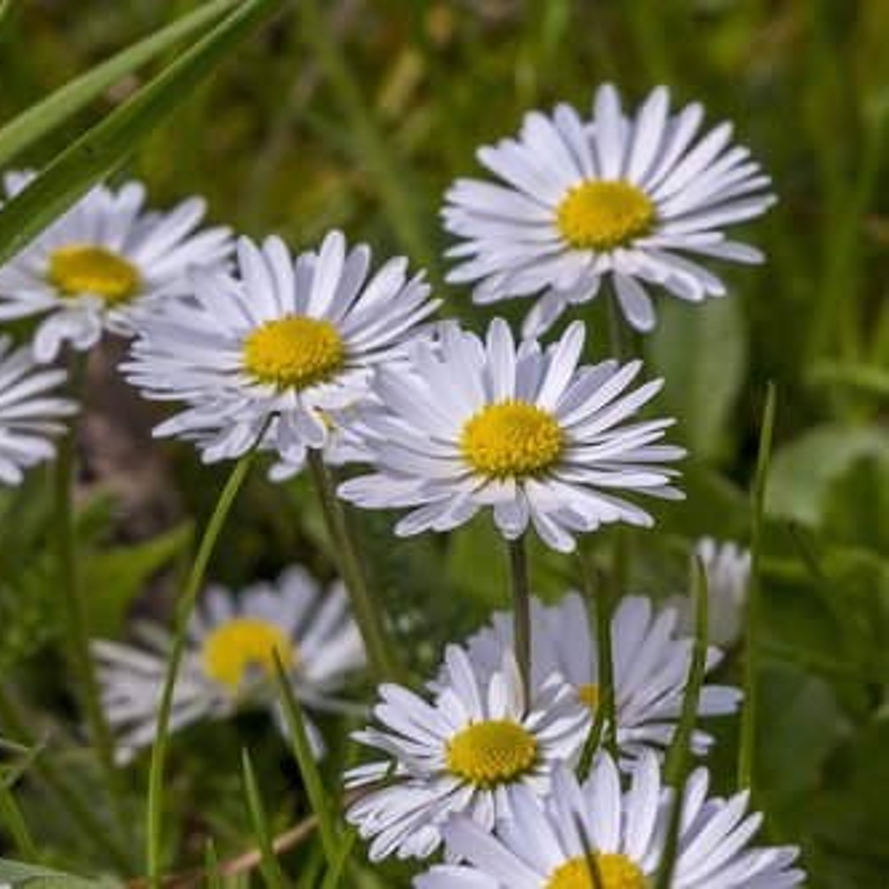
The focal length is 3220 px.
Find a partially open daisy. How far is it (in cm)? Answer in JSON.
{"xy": [615, 839], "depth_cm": 21.6}
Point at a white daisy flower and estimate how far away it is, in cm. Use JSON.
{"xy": [511, 439], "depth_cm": 23.5}
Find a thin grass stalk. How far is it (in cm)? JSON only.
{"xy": [754, 596], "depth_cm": 22.8}
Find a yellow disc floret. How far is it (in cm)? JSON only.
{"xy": [511, 441], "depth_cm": 23.5}
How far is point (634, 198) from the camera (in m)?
0.270
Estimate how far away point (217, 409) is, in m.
0.245
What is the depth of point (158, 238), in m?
0.296
